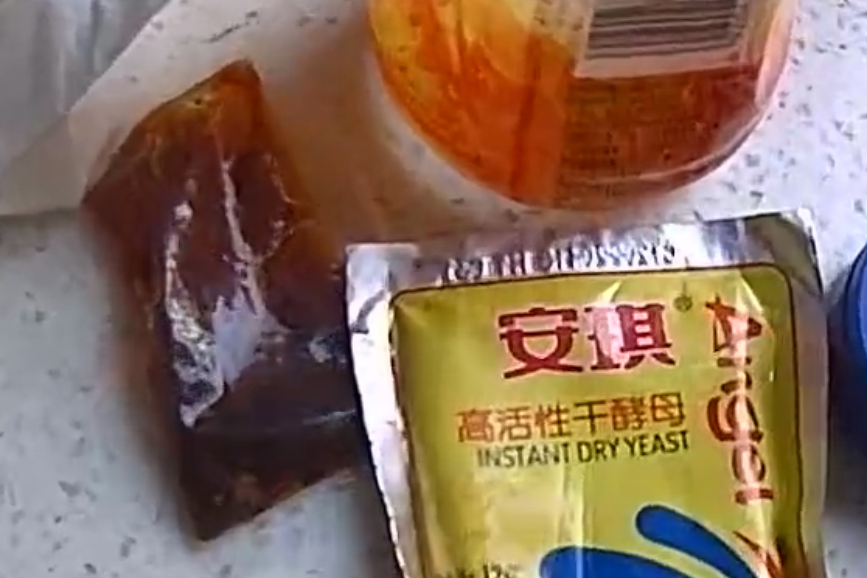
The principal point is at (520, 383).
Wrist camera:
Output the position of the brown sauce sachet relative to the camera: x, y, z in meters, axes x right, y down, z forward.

-0.043, -0.005, 0.130

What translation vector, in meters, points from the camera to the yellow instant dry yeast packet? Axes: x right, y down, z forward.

0.009, 0.020, 0.123

